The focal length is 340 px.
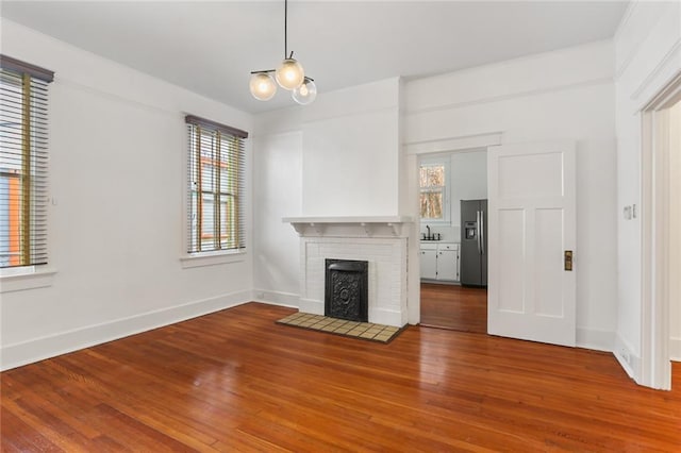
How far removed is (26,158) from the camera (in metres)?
3.12

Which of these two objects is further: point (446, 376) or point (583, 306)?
point (583, 306)

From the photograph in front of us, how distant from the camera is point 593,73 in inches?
135

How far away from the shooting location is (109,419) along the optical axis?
2.24 meters

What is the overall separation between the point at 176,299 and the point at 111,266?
3.09 ft

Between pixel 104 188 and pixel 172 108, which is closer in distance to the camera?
pixel 104 188

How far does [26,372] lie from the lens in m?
2.93

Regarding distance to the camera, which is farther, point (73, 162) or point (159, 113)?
point (159, 113)

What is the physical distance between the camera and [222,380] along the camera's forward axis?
9.19 feet

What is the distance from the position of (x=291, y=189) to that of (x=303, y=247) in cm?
102

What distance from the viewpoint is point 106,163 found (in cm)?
375

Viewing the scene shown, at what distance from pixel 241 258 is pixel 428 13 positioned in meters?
4.21

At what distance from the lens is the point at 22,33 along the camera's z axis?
3.11 metres

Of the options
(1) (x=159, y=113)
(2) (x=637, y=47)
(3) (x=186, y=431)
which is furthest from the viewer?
(1) (x=159, y=113)

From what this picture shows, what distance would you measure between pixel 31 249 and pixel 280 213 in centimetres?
302

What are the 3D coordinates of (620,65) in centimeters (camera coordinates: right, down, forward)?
(262, -151, 317)

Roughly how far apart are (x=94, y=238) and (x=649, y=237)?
203 inches

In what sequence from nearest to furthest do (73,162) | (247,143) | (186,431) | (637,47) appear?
(186,431), (637,47), (73,162), (247,143)

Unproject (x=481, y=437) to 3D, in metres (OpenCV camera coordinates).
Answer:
(0.84, 1.26, 2.03)

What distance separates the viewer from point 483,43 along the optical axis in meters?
3.43

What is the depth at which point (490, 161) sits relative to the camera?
389 cm

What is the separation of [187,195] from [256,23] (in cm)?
250

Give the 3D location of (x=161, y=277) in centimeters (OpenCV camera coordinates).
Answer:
(-228, 64, 431)
